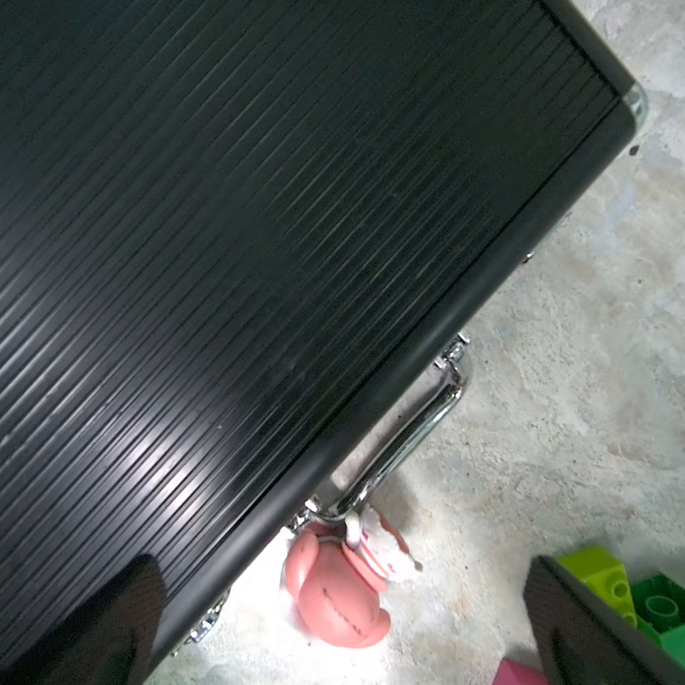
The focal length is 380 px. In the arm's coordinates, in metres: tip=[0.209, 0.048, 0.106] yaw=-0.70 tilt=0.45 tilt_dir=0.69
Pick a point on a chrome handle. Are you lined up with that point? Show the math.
Chrome handle: at (414, 440)
Where the gripper would land: (334, 501)
Offset right in the picture ≈ 0.042 m
Offset up in the picture ≈ 0.006 m
Picture right, in the arm's axes = (cos(yaw), sin(yaw)) = (cos(-0.70), sin(-0.70)) = (0.765, -0.644)
Picture up, in the arm's axes = (-sin(yaw), cos(yaw)) = (0.644, 0.765)
Move = offset right * picture right + offset up * picture up = 0.042 * (0.765, -0.644) + 0.006 * (0.644, 0.765) = (0.036, -0.022) m
Goal = tip + move = (0.209, 0.048) + (0.036, -0.022) = (0.245, 0.026) m
Length of the move = sqrt(0.036^2 + (-0.022)^2) = 0.042 m
Lined up (within 0.02 m)? 0.042 >= 0.02, so no
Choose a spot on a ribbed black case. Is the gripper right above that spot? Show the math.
Ribbed black case: at (158, 266)
Where the gripper would land: (334, 501)
Offset right in the picture ≈ -0.058 m
Offset up in the picture ≈ 0.077 m
Picture right, in the arm's axes = (cos(yaw), sin(yaw)) = (cos(-0.70), sin(-0.70)) = (0.765, -0.644)
Picture up, in the arm's axes = (-sin(yaw), cos(yaw)) = (0.644, 0.765)
Move = offset right * picture right + offset up * picture up = -0.058 * (0.765, -0.644) + 0.077 * (0.644, 0.765) = (0.005, 0.096) m
Goal = tip + move = (0.209, 0.048) + (0.005, 0.096) = (0.214, 0.144) m
Length of the move = sqrt(0.005^2 + 0.096^2) = 0.096 m
Lined up (within 0.02 m)? 0.096 >= 0.02, so no
